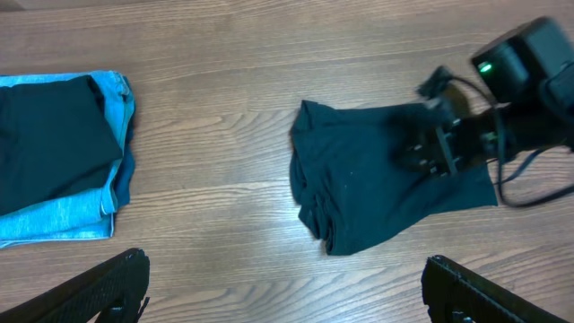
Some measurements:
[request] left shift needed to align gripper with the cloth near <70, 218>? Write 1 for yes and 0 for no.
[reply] 1
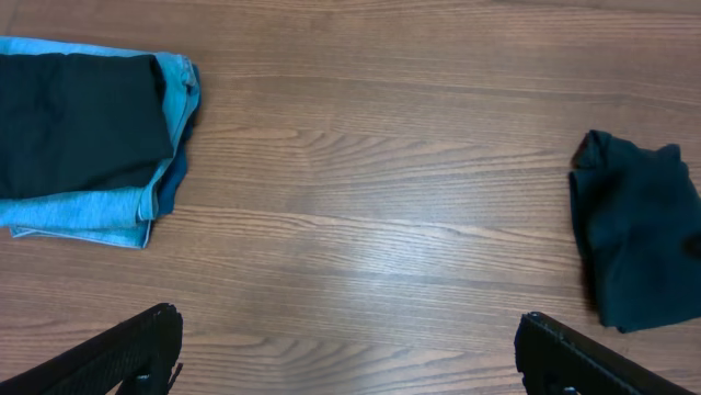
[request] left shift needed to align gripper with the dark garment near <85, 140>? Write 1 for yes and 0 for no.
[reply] 1
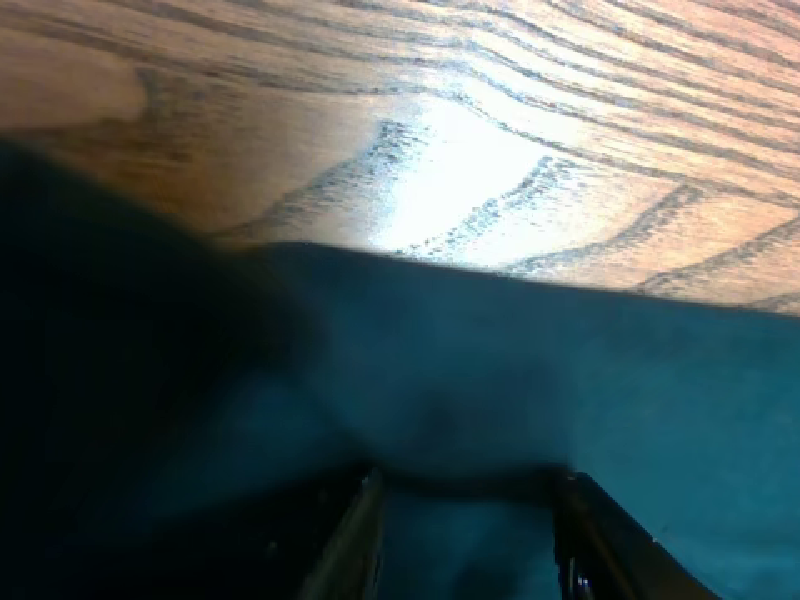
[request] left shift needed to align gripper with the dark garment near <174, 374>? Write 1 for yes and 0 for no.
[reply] 1
